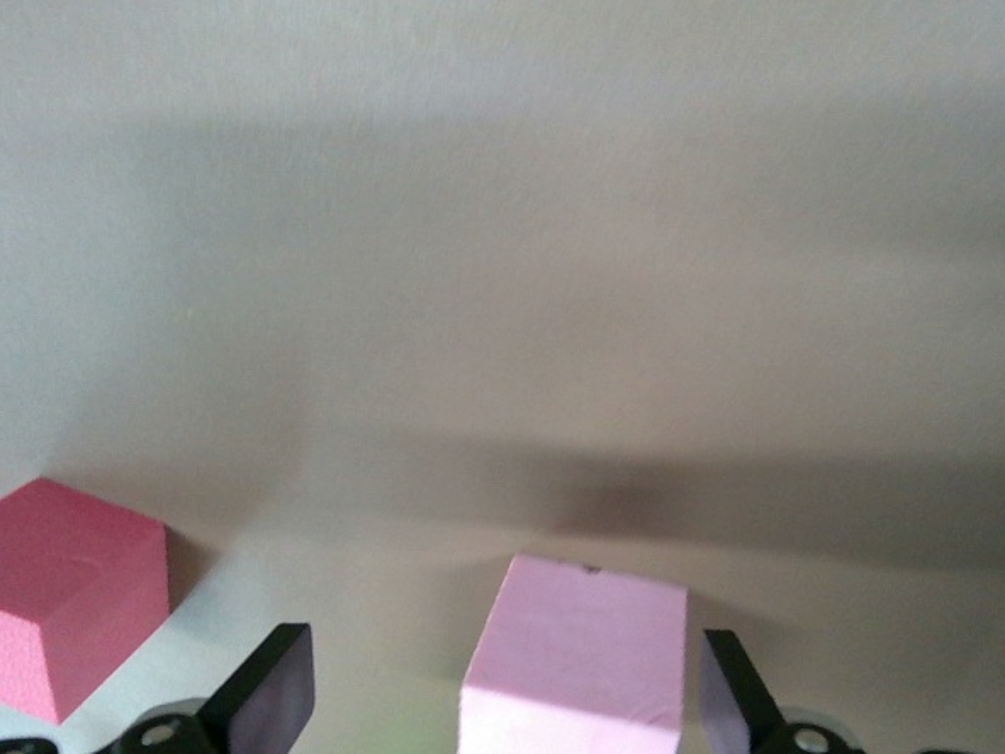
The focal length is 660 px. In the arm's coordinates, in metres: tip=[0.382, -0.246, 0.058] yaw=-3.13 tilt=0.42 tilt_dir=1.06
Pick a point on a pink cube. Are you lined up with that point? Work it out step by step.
Pink cube: at (578, 695)
Spot straight below the gripper: (559, 515)
Offset right in the picture ~ 0.016 m
Offset up in the picture ~ -0.023 m
Picture right, in the arm's axes = (cos(yaw), sin(yaw)) = (cos(-3.13), sin(-3.13)) = (-1.000, -0.012)
Picture up, in the arm's axes = (-sin(yaw), cos(yaw)) = (0.012, -1.000)
Move = offset right * picture right + offset up * picture up = 0.016 * (-1.000, -0.012) + (-0.023) * (0.012, -1.000) = (-0.016, 0.023) m
Target = tip + move = (0.382, -0.246) + (-0.016, 0.023) = (0.366, -0.223) m
Length of the move = sqrt((-0.016)**2 + 0.023**2) = 0.028 m
Lined up (within 0.02 m)? 0.028 >= 0.02, so no
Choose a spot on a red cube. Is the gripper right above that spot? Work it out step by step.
Red cube: at (75, 583)
Spot straight below the gripper: (559, 515)
Offset right in the picture ~ -0.171 m
Offset up in the picture ~ -0.028 m
Picture right, in the arm's axes = (cos(yaw), sin(yaw)) = (cos(-3.13), sin(-3.13)) = (-1.000, -0.012)
Picture up, in the arm's axes = (-sin(yaw), cos(yaw)) = (0.012, -1.000)
Move = offset right * picture right + offset up * picture up = -0.171 * (-1.000, -0.012) + (-0.028) * (0.012, -1.000) = (0.171, 0.030) m
Target = tip + move = (0.382, -0.246) + (0.171, 0.030) = (0.553, -0.216) m
Length of the move = sqrt(0.171**2 + 0.030**2) = 0.174 m
Lined up (within 0.02 m)? 0.174 >= 0.02, so no
